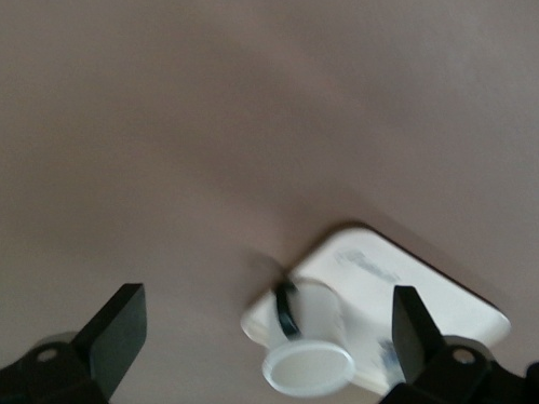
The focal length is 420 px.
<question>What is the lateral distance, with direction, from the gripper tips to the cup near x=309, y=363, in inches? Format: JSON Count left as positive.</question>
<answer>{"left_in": -1.0}</answer>
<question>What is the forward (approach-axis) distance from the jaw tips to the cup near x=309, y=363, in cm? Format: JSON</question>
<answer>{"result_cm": 28.2}</answer>
